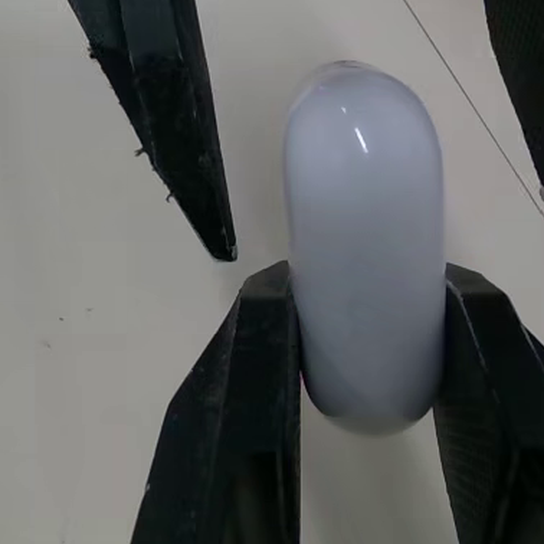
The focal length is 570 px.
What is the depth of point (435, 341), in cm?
7.6
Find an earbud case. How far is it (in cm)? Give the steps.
Location: (363, 248)
Endpoints: (361, 64), (368, 429)
Apparent size = sqrt((368 - 361)**2 + (429 - 64)**2) = 365 px
True size ~ 4.9 cm
Depth = focal length * true size / apparent size = 570 * 4.9 / 365 = 7.7 cm
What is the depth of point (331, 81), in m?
0.077
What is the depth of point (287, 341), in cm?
7.0
